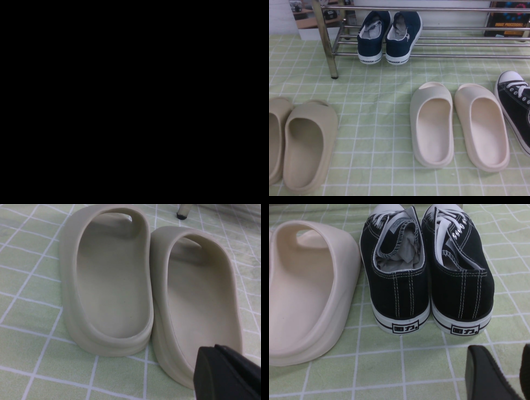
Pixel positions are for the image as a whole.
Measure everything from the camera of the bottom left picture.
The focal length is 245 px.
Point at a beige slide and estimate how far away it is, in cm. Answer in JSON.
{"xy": [198, 293], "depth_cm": 30.2}
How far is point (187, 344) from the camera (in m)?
0.241
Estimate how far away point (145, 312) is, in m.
0.243
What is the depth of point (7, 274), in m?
0.273
